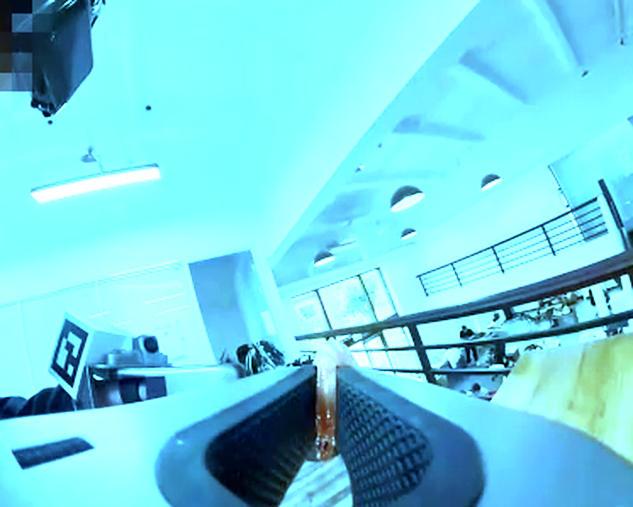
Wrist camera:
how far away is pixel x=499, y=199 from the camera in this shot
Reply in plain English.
The distance between the lens and pixel x=499, y=199 is 17.6 ft.
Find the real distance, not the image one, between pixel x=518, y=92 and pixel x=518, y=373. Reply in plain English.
The estimated distance from pixel x=518, y=373 to pixel x=518, y=92 is 18.0 ft.
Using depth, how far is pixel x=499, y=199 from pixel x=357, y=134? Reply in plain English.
The distance separating pixel x=499, y=199 and pixel x=357, y=134 is roughly 19.0 ft.
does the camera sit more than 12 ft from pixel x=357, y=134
No.
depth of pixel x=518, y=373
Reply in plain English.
Along the camera's viewing axis, pixel x=518, y=373 is 2.3 ft out.
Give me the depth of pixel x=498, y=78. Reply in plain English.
From the lens, pixel x=498, y=78 is about 10.5 ft away.
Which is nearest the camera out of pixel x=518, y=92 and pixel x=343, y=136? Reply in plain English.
Between pixel x=518, y=92 and pixel x=343, y=136, the lens is nearest to pixel x=343, y=136.
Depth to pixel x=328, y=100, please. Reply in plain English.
In this image, the depth of pixel x=328, y=100 is roughly 5.3 ft.
